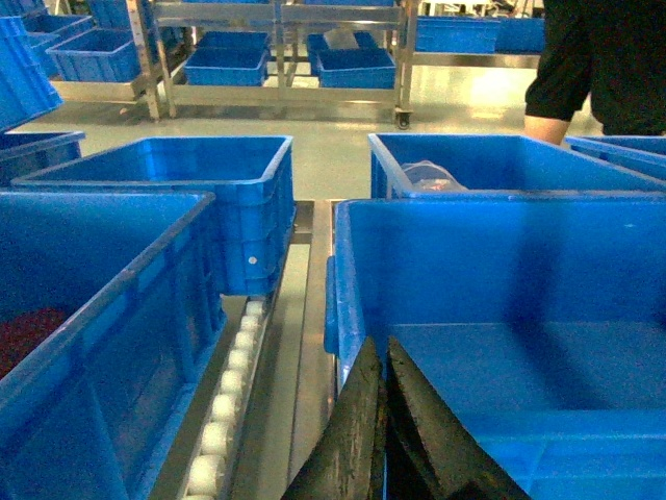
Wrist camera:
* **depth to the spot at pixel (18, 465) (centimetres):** 19.2
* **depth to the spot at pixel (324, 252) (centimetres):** 71.8
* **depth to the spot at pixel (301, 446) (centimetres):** 36.1
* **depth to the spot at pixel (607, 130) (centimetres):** 115.6
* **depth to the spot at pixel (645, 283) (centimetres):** 50.2
